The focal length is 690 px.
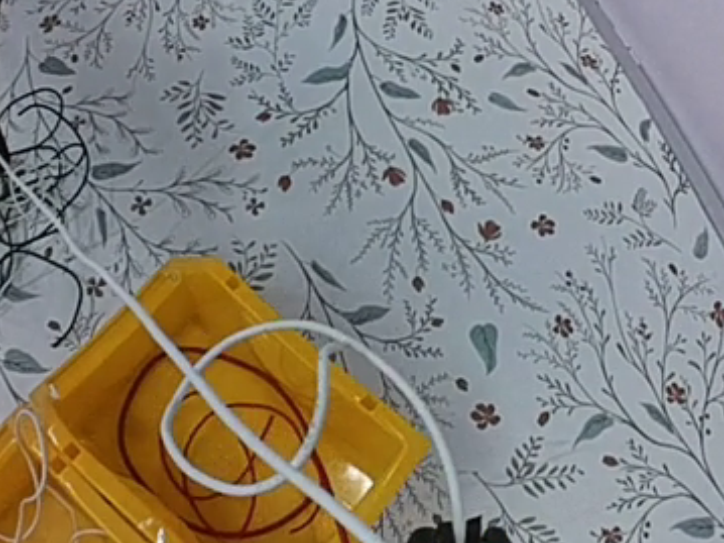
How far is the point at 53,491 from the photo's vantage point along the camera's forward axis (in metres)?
0.345

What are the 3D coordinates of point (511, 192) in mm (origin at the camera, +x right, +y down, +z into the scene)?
(104, -54, 469)

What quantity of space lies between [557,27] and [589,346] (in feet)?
0.948

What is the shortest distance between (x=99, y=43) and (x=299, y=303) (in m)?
0.264

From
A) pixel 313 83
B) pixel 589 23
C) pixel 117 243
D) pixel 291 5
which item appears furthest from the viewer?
pixel 589 23

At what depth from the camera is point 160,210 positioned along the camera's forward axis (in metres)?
0.434

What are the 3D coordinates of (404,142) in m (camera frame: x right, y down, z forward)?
(0.029, -0.091, 0.478)

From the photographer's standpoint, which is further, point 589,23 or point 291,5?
point 589,23

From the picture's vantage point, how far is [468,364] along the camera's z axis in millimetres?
413

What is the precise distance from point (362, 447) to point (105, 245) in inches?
8.11

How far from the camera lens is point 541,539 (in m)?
0.370

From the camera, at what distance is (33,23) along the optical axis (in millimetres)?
490

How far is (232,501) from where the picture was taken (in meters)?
0.359

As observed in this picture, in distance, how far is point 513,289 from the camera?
17.21 inches

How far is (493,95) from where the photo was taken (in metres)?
0.506

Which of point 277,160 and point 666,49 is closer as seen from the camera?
point 277,160

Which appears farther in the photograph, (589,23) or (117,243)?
(589,23)

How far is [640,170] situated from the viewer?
1.612 feet

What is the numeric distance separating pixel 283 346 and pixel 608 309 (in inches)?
8.73

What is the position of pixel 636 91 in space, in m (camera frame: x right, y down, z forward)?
(0.228, -0.149, 0.528)

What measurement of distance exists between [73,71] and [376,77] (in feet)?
0.759

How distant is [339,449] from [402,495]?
4.4 cm

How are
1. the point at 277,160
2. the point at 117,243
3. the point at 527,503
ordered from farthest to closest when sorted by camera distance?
1. the point at 277,160
2. the point at 117,243
3. the point at 527,503
